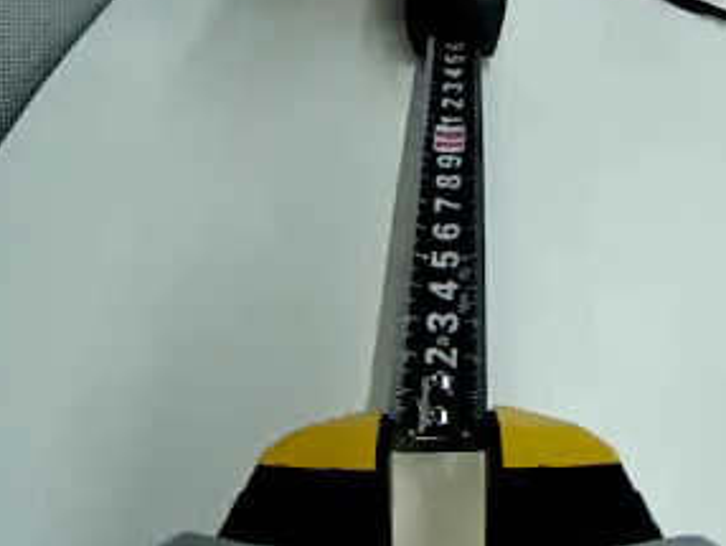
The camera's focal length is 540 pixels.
The 3D distance between the blade seen at (x=442, y=255) and pixel (x=46, y=427) comes to 145 mm.
The blade seen at (x=442, y=255) is at a depth of 157 mm.
In camera coordinates, pixel (x=72, y=516) has a depth of 140 mm.
The distance from the camera to pixel (x=46, y=427) is 155 mm.
Measured from the camera, pixel (x=336, y=308) is 171 mm away.
